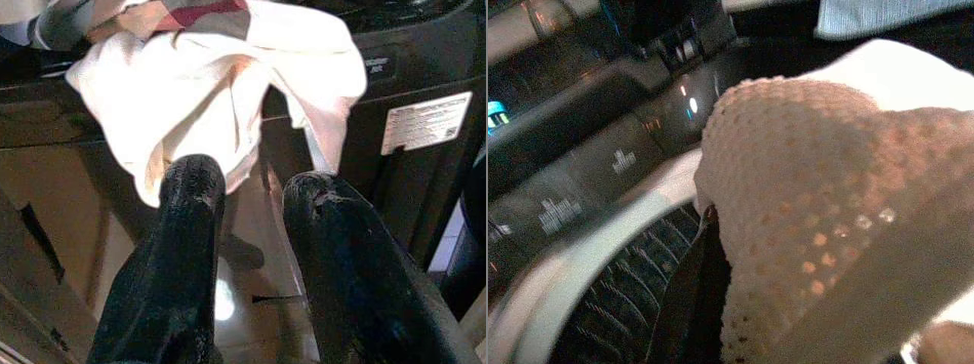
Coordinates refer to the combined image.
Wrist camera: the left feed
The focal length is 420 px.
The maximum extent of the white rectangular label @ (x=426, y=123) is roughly 2.4 in.
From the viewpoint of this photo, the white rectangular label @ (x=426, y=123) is 11.8 in away.
